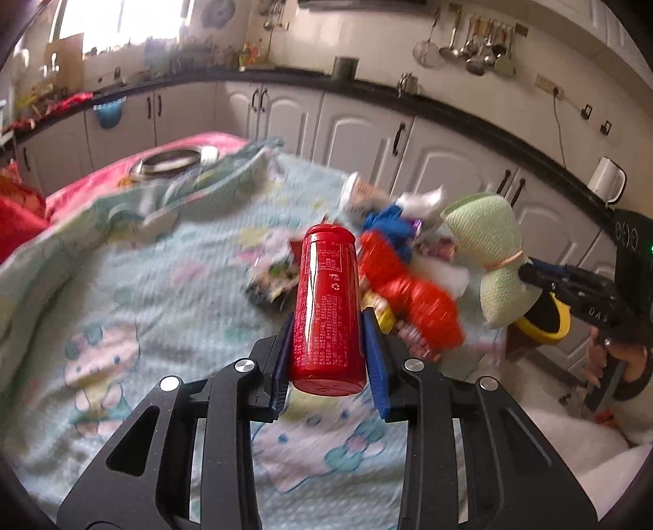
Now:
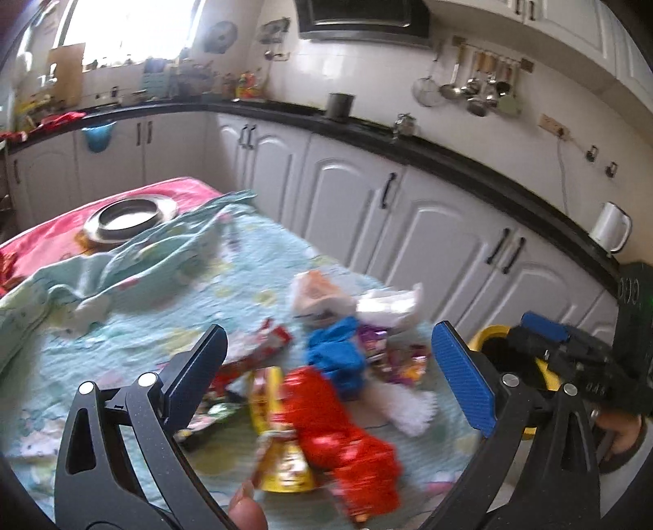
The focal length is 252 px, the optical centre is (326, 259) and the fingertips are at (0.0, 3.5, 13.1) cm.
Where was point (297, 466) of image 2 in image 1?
[378, 305]
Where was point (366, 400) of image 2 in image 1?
[415, 269]
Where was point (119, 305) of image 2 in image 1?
[186, 217]
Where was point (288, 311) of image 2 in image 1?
[344, 208]
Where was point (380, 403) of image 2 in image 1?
[426, 271]
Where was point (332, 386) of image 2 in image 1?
[392, 249]
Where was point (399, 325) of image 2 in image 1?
[429, 217]
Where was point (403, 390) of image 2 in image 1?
[442, 263]
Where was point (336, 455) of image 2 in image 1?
[407, 295]
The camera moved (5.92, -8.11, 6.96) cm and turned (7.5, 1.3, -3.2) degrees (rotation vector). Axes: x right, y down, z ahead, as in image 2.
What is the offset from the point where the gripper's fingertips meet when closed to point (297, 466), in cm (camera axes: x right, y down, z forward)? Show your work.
In image 1: (378, 305)
Lens distortion: too large to triangulate
Depth by eye ≈ 13.7 cm
Right of the camera ≈ -2.1 cm
Down from the camera ≈ 15.1 cm
From the fingertips = (right, down, depth) − fingertips = (-2.1, 15.1, 13.7) − (0.0, 3.5, 13.1) = (-2.1, 11.6, 0.6) cm
Would closing now pinch that exact spot? no
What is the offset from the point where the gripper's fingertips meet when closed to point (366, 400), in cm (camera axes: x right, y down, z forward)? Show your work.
In image 1: (415, 269)
Lens distortion: too large to triangulate
Depth by eye ≈ 22.0 cm
Right of the camera ≈ 4.0 cm
Down from the camera ≈ 14.0 cm
From the fingertips = (right, down, depth) − fingertips = (4.0, 14.0, 22.0) − (0.0, 3.5, 13.1) = (4.0, 10.5, 8.9) cm
Would closing now pinch that exact spot? no
